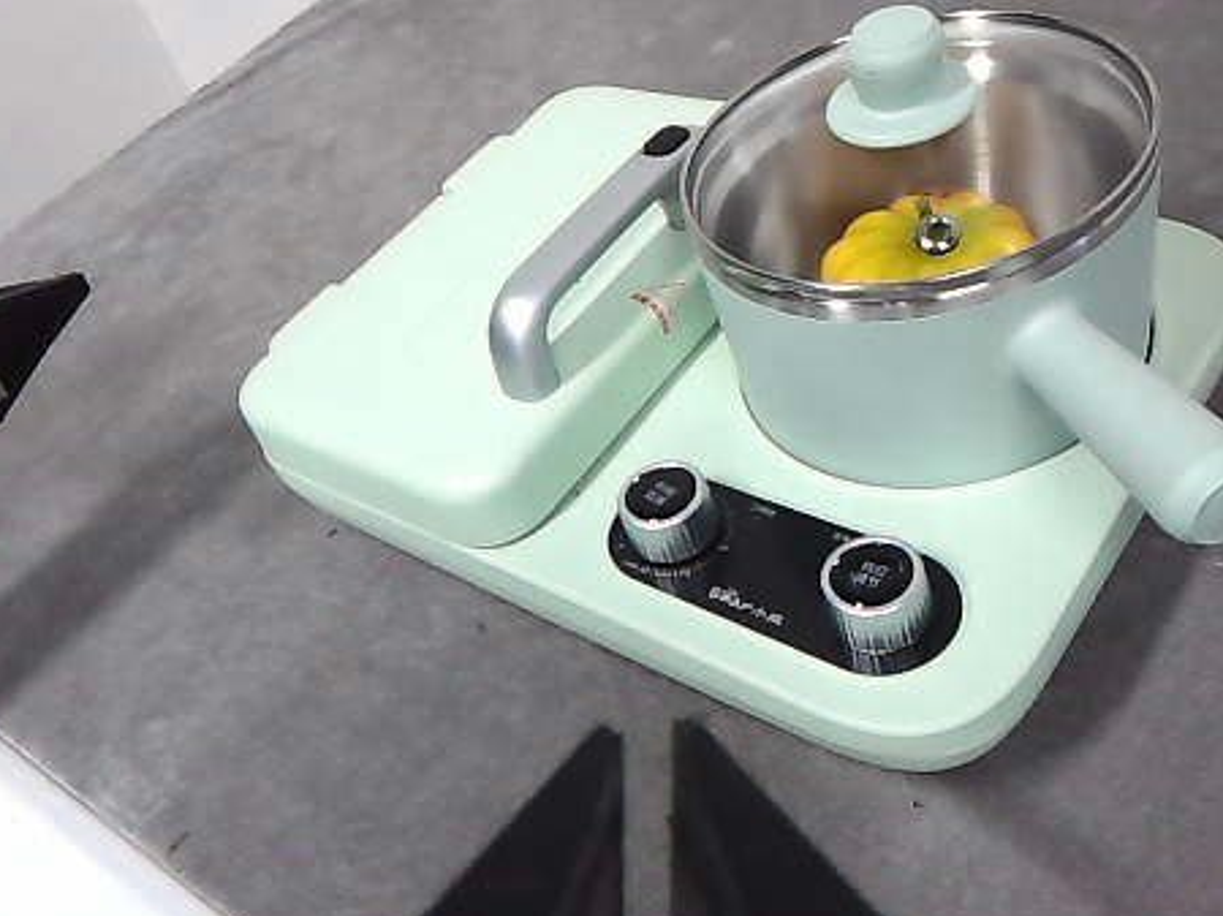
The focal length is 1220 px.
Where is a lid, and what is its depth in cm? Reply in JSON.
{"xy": [906, 82], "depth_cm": 38.7}
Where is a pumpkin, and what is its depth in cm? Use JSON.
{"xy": [925, 237], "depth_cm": 41.4}
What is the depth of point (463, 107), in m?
0.839
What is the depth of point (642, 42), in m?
0.834
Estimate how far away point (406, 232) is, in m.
0.577
